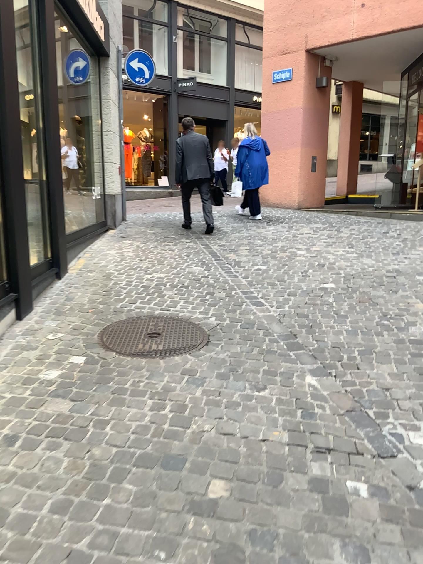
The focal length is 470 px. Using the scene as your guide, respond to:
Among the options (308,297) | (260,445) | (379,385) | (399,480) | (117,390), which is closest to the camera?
(399,480)

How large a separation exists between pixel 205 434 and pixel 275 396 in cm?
53

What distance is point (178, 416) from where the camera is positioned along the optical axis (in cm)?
229

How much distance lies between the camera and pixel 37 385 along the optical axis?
250cm

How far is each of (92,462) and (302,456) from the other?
89cm

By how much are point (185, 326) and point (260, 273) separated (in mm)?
1609

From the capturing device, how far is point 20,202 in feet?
10.8

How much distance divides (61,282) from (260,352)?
2.11 m

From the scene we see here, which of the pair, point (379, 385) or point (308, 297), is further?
point (308, 297)

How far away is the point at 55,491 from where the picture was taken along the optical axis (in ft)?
5.76

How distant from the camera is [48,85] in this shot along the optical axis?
410cm

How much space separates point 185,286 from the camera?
14.3ft

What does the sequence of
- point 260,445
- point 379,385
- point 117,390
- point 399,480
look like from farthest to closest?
point 379,385
point 117,390
point 260,445
point 399,480

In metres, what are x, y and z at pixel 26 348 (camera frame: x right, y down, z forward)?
(-1.15, 0.45, 2.94)

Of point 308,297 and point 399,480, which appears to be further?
point 308,297

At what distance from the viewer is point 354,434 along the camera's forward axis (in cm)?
222

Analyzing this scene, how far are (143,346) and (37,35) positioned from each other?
2845mm

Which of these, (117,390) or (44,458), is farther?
(117,390)

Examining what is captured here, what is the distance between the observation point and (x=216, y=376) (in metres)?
2.72

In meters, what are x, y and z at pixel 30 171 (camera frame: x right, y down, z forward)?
(-1.55, -0.90, 4.06)

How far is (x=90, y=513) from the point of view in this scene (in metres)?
1.66

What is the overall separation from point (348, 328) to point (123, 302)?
180cm

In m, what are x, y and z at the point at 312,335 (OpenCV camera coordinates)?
(0.73, 0.42, 3.36)
